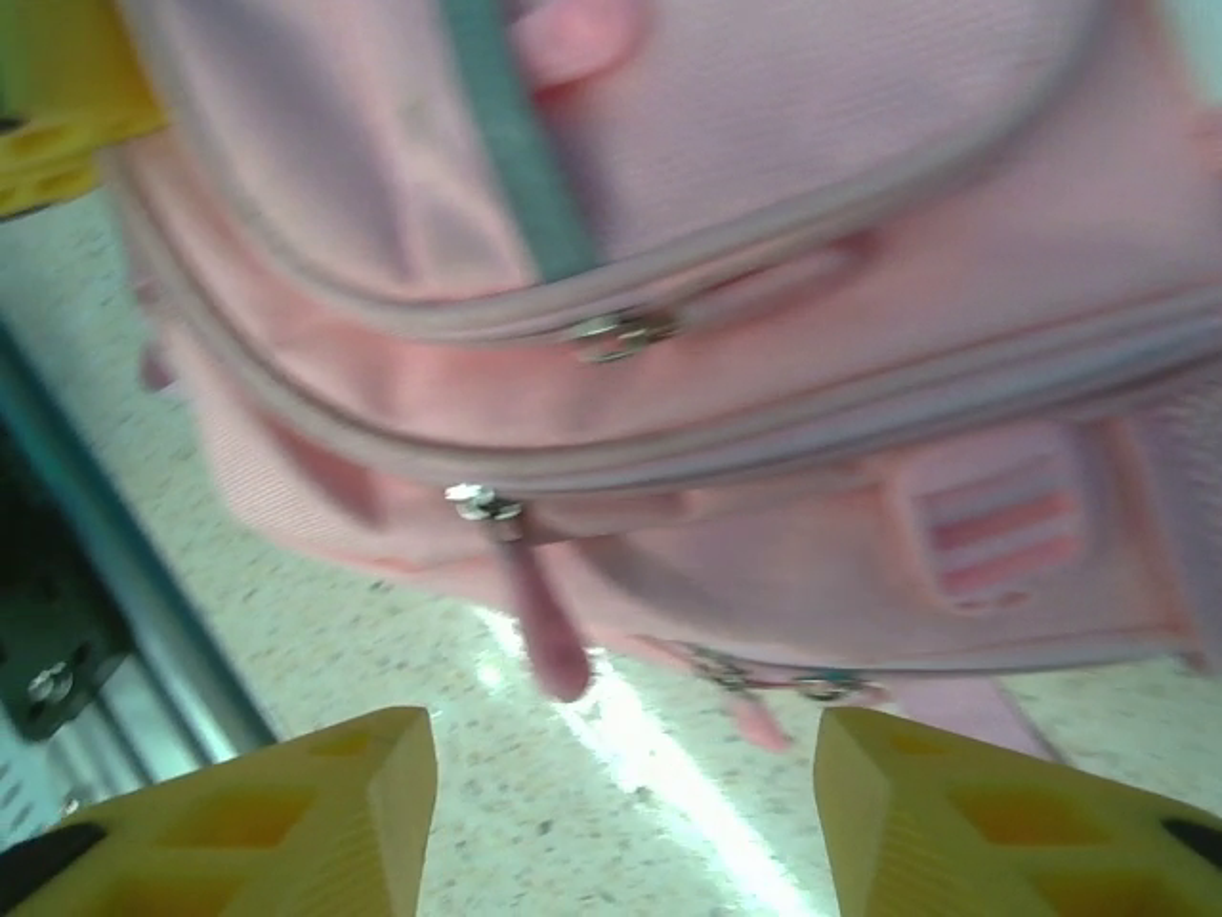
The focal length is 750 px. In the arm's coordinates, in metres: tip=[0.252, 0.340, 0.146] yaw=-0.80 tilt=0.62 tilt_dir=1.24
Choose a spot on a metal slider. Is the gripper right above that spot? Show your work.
Metal slider: pixel (478, 505)
Where the gripper would land: (766, 619)
Error right in the image ≈ -0.039 m
Error up in the image ≈ 0.033 m
Image right, in the arm's axes = (cos(yaw), sin(yaw)) = (cos(-0.80), sin(-0.80)) = (0.697, -0.717)
Image up, in the arm's axes = (-sin(yaw), cos(yaw)) = (0.717, 0.697)
Move = error right × image right + error up × image up = -0.039 × (0.697, -0.717) + 0.033 × (0.717, 0.697) = (-0.004, 0.051) m
Goal = tip + move = (0.252, 0.340) + (-0.004, 0.051) = (0.248, 0.391) m
Length of the move = √((-0.004)² + 0.051²) = 0.051 m
Lined up (within 0.02 m)? 0.051 ≥ 0.02, so no
